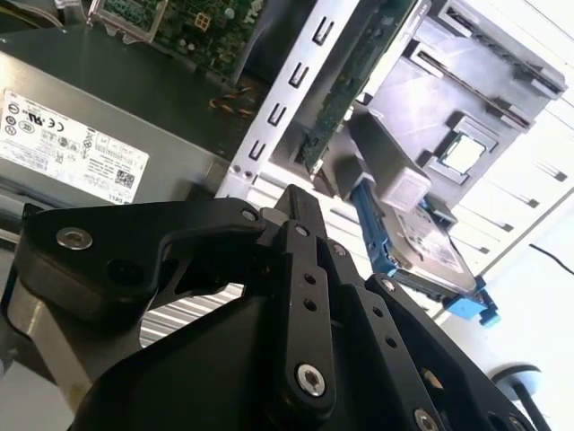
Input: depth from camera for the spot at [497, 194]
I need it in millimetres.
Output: 407 mm.
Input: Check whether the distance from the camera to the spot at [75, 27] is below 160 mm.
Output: No.
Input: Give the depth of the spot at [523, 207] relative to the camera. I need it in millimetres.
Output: 418 mm or so.
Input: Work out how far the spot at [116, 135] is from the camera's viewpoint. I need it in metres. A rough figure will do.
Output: Close to 0.20 m.
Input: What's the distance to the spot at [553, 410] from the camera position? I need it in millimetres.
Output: 2107 mm.
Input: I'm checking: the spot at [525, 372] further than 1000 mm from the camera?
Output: Yes.
